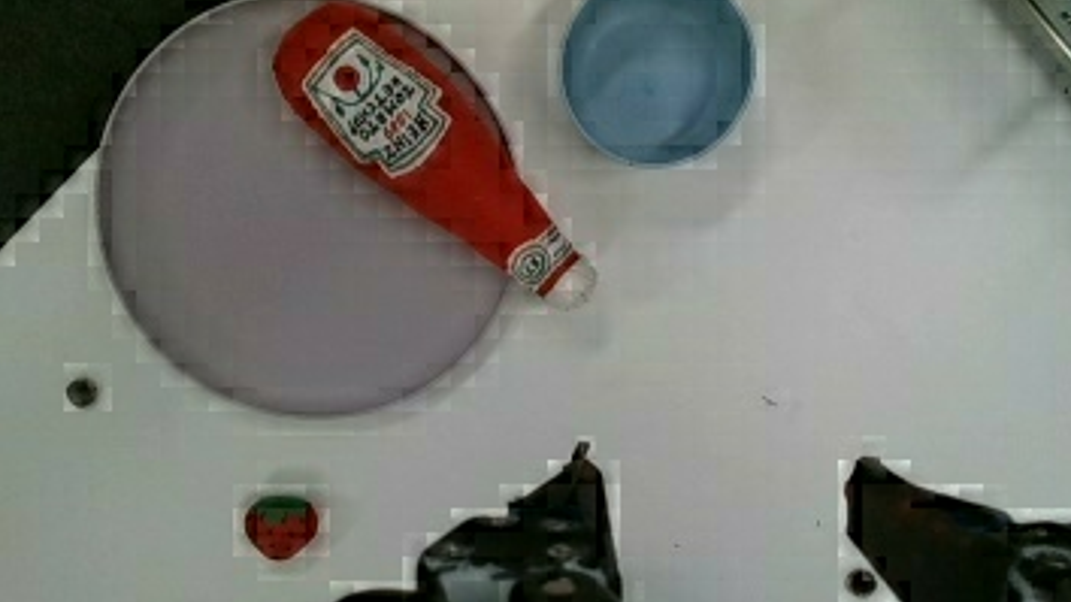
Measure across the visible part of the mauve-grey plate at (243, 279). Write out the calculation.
Physical size: about 22.9 cm
Edges: (158, 53), (389, 404)
Size in the image = sqrt((389 - 158)^2 + (404 - 53)^2) = 420 px
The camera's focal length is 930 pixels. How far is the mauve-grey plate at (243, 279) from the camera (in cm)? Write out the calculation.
Distance from the camera = focal length * physical size / size in the image = 930 * 22.9 / 420 = 50.7 cm
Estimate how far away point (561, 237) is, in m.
0.50
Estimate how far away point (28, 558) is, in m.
0.54
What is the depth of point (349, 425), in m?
0.55
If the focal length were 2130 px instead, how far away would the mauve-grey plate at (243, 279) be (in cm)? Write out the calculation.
Distance from the camera = focal length * physical size / size in the image = 2130 * 22.9 / 420 = 116.1 cm
